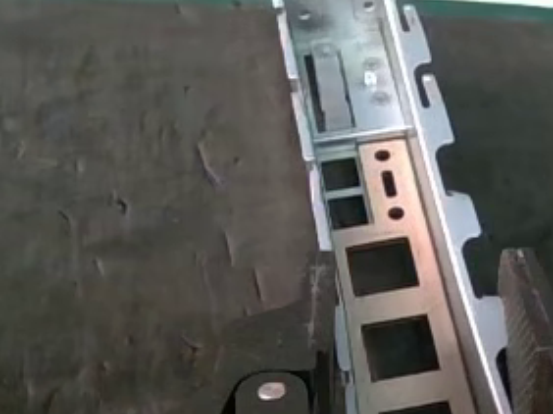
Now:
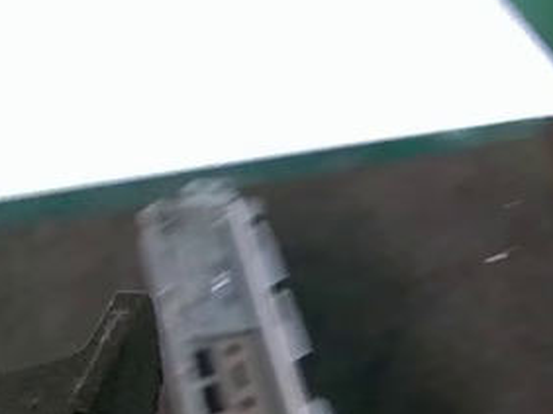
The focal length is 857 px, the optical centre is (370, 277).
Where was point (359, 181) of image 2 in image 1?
[543, 35]
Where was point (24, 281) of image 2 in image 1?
[162, 60]
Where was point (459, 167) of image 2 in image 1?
out of view
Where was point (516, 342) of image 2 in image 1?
out of view
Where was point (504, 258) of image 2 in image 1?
out of view
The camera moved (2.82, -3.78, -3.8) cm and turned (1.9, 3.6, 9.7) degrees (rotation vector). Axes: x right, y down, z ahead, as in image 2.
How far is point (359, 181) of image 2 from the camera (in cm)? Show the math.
In image 1: (543, 35)
Lens distortion: small
With the camera's turn undone = (543, 35) rotated by (-1.9, -3.6, -9.7) degrees = (447, 47)
Disparity in y = 47 - 181 = -134 px
Pixels from centre = 47 - 277 = -230 px
Depth = (focal length × move down - pixels from centre × move ahead) / disparity = (857 × (-3.78) - (-230) × (-3.8)) / (-134) = (-3239.46 - 874) / (-134) = -4113.46 / (-134) = 30.7 cm
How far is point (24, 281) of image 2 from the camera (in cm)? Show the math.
In image 1: (162, 60)
Lens distortion: small
With the camera's turn undone = (162, 60) rotated by (-1.9, -3.6, -9.7) degrees = (74, 129)
Disparity in y = 129 - 281 = -152 px
Pixels from centre = 129 - 277 = -148 px
Depth = (focal length × move down - pixels from centre × move ahead) / disparity = (857 × (-3.78) - (-148) × (-3.8)) / (-152) = (-3239.46 - 562.4) / (-152) = -3801.86 / (-152) = 25.0 cm
